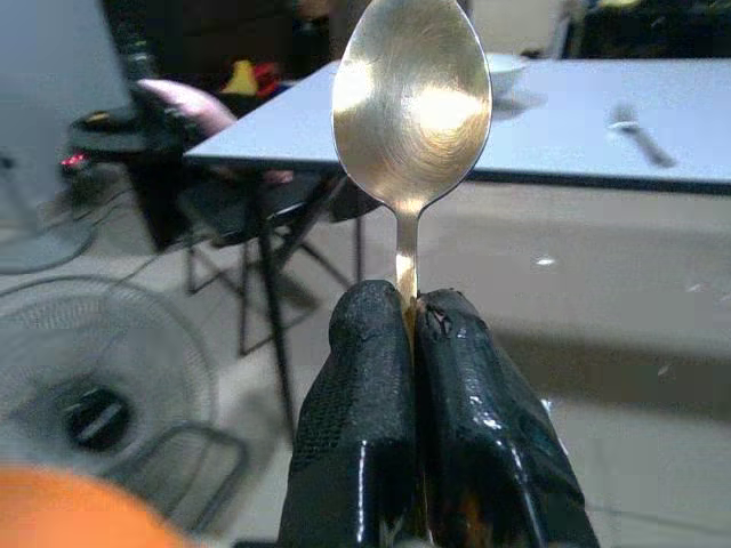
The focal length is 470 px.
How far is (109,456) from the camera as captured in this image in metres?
0.681

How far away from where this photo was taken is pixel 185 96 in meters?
1.008

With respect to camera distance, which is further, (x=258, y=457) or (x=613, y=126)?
(x=258, y=457)

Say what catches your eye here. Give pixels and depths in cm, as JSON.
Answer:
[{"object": "spoon", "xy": [412, 103], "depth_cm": 12.0}]

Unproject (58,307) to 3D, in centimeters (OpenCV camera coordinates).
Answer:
(-46.6, 5.1, 69.4)

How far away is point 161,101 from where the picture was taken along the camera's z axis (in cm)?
94.9

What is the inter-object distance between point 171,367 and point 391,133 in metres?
0.786

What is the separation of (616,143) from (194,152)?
0.538 meters

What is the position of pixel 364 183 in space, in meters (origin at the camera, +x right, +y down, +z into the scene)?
(-0.001, -0.024, 0.126)

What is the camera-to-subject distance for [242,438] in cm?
98.2

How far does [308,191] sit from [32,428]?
2.318ft

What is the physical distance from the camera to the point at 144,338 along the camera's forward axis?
0.769 metres

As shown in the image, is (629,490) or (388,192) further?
(629,490)

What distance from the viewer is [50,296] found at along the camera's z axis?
27.01 inches

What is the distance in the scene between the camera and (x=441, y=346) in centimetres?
7.1

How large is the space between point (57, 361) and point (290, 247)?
0.392 meters

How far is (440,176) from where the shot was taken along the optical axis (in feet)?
0.399
